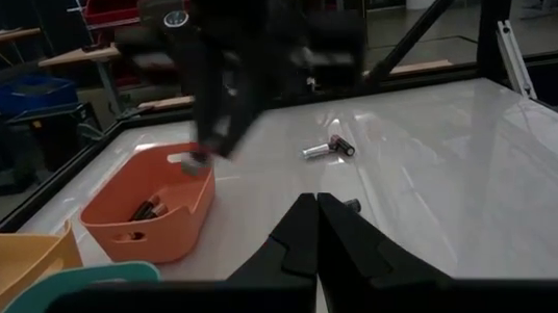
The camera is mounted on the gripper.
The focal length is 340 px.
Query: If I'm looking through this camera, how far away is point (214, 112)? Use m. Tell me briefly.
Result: Seen from the camera, point (214, 112) lies at a depth of 0.231 m.
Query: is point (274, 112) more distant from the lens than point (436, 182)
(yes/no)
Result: Yes.
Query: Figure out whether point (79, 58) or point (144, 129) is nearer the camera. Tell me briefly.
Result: For point (144, 129) versus point (79, 58), closer to the camera is point (144, 129).
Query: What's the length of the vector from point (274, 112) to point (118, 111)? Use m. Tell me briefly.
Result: A string stretched from point (274, 112) to point (118, 111) would measure 3.142 m.
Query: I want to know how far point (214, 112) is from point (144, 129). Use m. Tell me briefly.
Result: The Euclidean distance from point (214, 112) to point (144, 129) measures 0.502 m.
